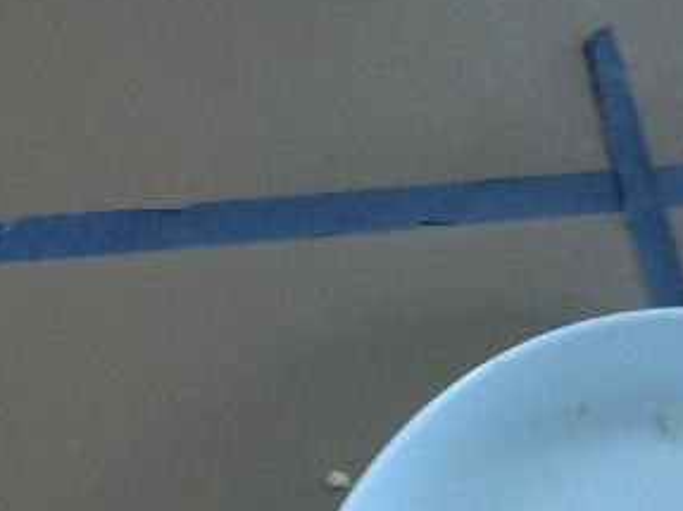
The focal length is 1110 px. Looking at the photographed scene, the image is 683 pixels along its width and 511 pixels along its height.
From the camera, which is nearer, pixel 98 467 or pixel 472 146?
pixel 98 467

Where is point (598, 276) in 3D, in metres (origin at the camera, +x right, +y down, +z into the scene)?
(0.052, 0.005, 0.238)

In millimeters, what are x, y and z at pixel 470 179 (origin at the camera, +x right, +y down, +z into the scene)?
(27, -16, 240)

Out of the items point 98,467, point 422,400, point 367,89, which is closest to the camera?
point 98,467

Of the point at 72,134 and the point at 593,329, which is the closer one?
the point at 593,329

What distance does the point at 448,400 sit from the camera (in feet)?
0.62

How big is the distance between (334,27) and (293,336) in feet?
0.24

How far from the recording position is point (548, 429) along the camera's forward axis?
20.4 cm

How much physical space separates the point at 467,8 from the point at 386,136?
4.0 centimetres

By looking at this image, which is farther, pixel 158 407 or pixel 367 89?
pixel 367 89

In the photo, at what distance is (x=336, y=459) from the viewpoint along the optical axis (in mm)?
209

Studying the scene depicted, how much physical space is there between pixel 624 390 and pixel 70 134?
11.8 centimetres

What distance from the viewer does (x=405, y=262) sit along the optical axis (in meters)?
0.23

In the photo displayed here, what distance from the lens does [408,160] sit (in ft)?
0.78

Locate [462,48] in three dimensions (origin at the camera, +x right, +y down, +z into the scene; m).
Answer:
(0.026, -0.046, 0.253)

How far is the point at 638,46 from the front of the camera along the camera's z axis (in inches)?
10.40

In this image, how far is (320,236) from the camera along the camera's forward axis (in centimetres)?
22.6

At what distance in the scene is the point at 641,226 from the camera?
0.24 metres

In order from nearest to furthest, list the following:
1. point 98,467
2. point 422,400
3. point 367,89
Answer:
point 98,467, point 422,400, point 367,89

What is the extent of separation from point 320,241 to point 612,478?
7.1 cm

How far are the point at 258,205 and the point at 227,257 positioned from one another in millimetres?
14

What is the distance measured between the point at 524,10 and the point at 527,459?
0.11 meters

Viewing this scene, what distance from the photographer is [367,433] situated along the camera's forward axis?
0.21 metres
